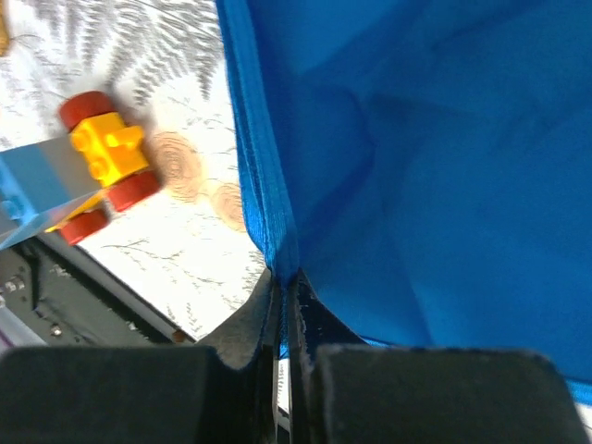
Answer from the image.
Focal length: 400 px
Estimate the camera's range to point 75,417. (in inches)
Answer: 1.2 in.
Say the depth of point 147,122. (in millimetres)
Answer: 211 mm.
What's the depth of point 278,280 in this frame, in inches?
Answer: 4.9 in.
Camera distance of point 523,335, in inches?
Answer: 6.1 in.
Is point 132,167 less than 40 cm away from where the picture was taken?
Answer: Yes.
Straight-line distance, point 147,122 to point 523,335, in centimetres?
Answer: 20.0 cm.
